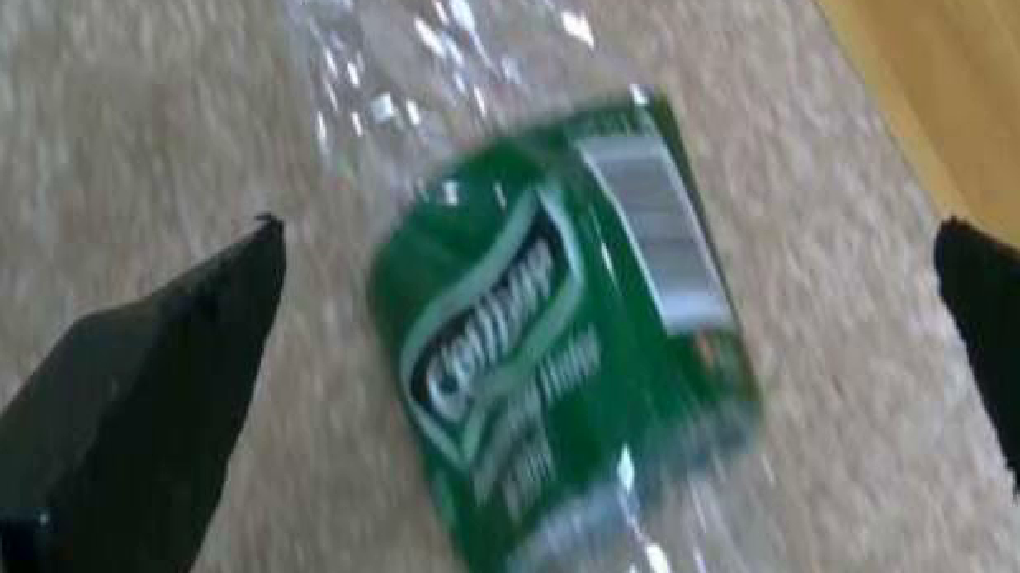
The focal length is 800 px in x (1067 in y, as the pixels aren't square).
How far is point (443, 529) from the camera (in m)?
0.165
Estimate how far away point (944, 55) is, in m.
0.239
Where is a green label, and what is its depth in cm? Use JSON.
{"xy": [550, 299], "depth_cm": 13.2}
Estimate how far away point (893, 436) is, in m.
0.227
